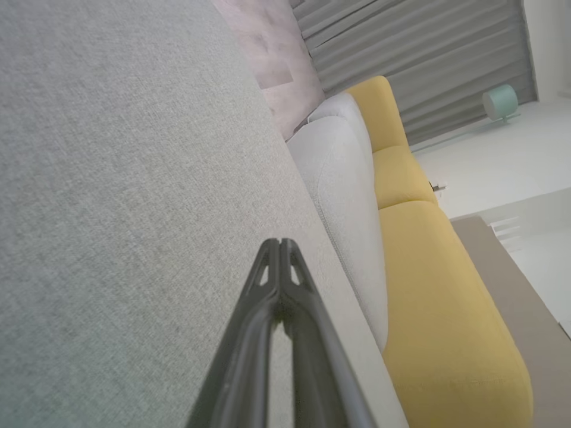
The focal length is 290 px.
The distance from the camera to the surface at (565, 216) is 1.7 m.
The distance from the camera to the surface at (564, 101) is 2.7 m.
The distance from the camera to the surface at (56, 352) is 0.1 m.
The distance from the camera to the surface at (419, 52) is 3.1 m.
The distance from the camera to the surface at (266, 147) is 0.3 m.
